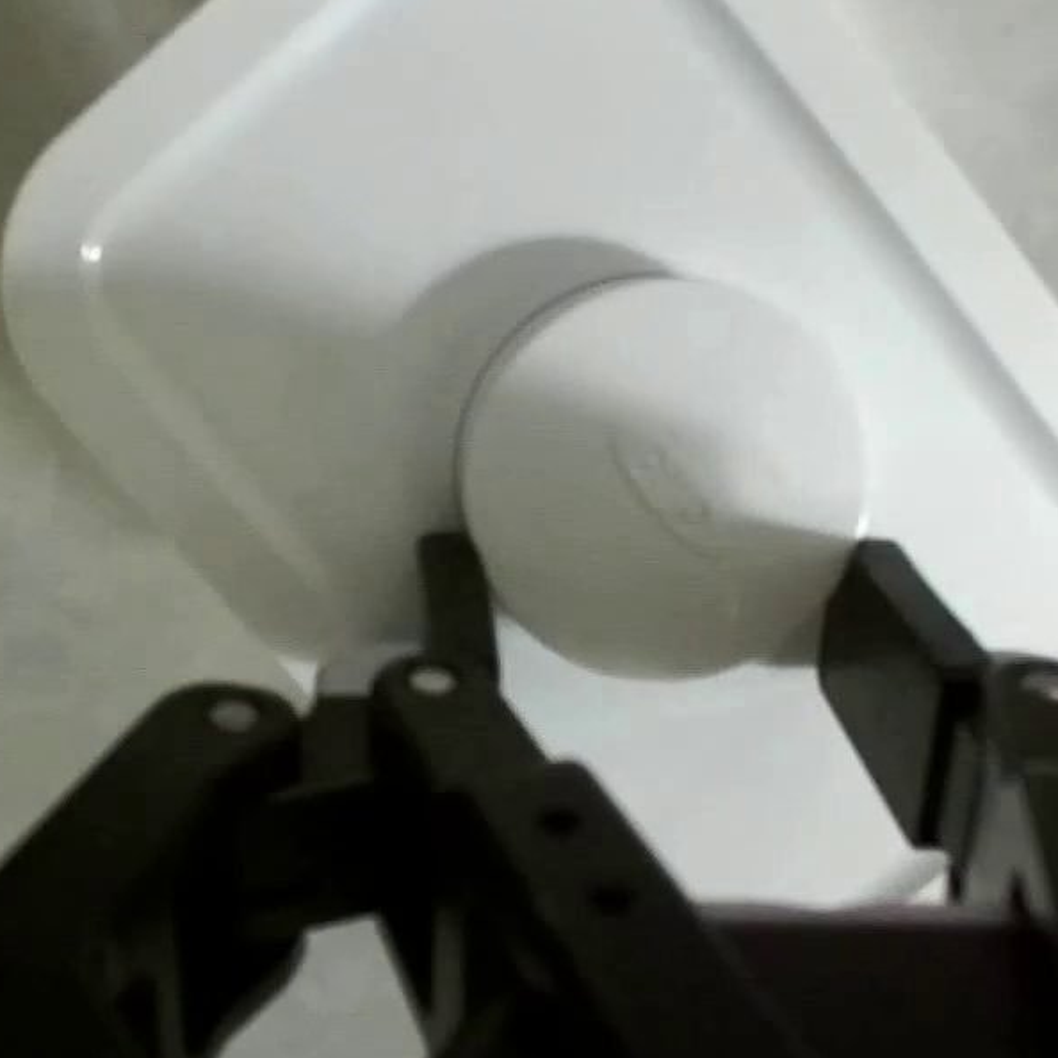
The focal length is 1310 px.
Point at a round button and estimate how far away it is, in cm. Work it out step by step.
Location: (665, 453)
Endpoints: (460, 477), (864, 477)
Size in the image = 864 - 460 = 404 px
True size ~ 5.1 cm
Depth = focal length * true size / size in the image = 1310 * 5.1 / 404 = 16.5 cm
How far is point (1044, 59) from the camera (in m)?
0.393
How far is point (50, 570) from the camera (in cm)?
37.4
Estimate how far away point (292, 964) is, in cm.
12.1
